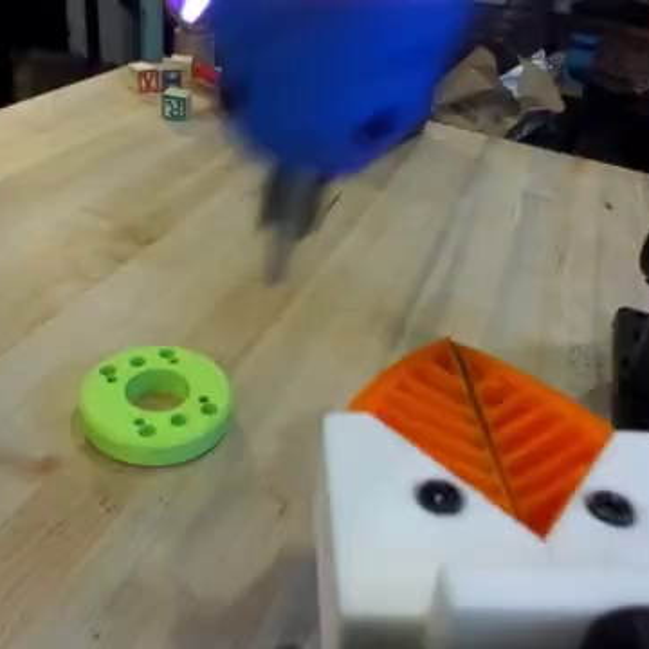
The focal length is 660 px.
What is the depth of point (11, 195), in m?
0.61
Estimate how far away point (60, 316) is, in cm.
46.8
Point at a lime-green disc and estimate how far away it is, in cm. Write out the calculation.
Location: (154, 390)
Edge pixels: (78, 406), (229, 406)
Apparent span = 229 - 78 = 151 px
True span ≈ 8.5 cm
Depth = focal length * true span / apparent span = 660 * 8.5 / 151 = 37.2 cm
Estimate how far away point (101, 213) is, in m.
0.60
